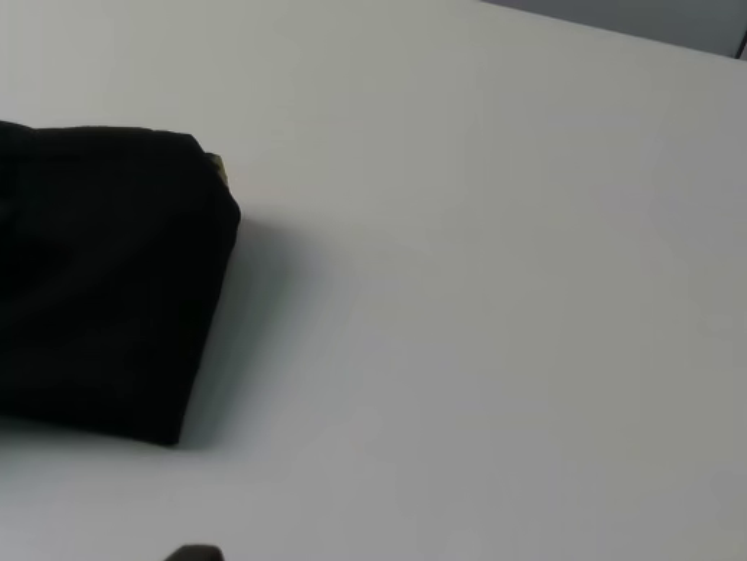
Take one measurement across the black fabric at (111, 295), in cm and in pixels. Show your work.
True size ≈ 13.6 cm
Endpoints: (105, 432), (119, 129)
Size in the image = √((119 − 105)² + (432 − 129)²) = 303 px
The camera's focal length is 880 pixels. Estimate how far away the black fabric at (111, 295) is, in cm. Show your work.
Depth = focal length × true size ÷ size in the image = 880 × 13.6 ÷ 303 = 39.5 cm
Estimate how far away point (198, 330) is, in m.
0.41
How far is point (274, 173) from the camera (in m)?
0.50
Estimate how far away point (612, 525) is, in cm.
40.5
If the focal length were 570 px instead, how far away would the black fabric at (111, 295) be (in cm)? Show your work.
Depth = focal length × true size ÷ size in the image = 570 × 13.6 ÷ 303 = 25.6 cm
